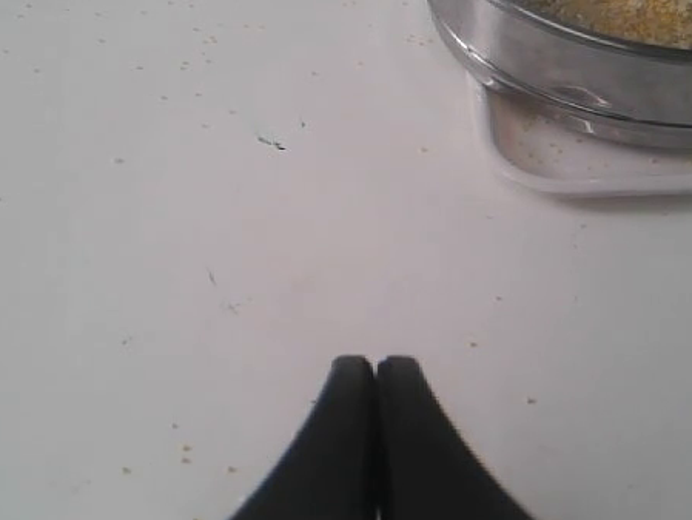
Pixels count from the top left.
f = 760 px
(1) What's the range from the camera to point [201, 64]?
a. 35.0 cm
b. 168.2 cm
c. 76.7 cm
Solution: a
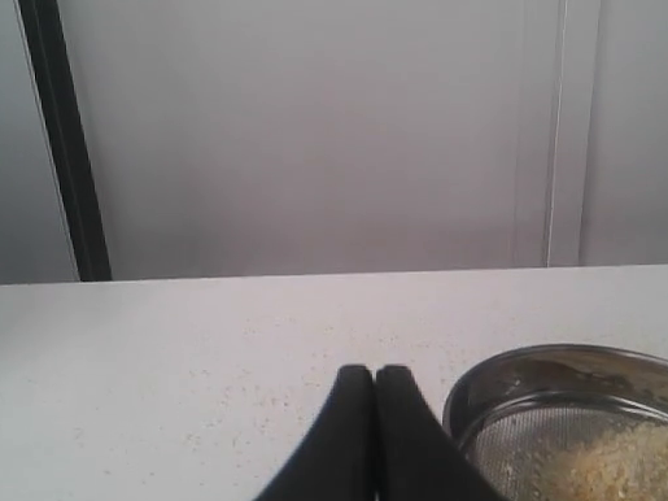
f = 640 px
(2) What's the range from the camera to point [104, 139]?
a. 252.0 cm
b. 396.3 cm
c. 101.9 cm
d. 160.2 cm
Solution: c
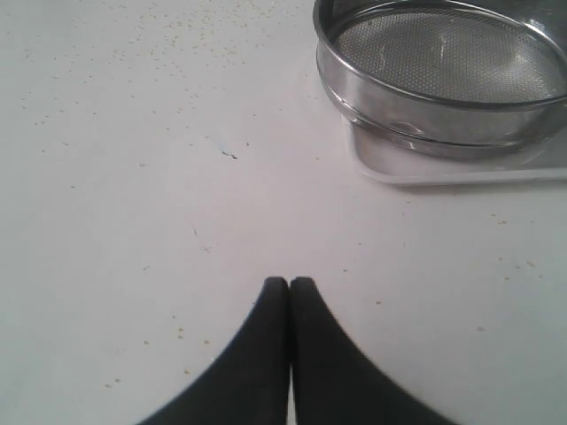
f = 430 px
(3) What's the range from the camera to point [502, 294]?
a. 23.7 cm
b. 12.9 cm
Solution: a
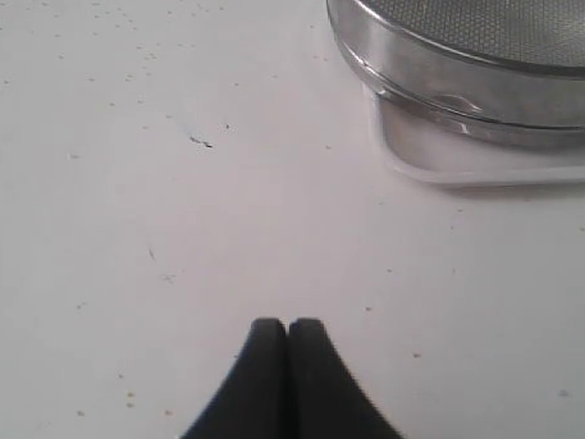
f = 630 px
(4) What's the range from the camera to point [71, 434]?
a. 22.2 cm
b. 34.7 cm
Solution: a
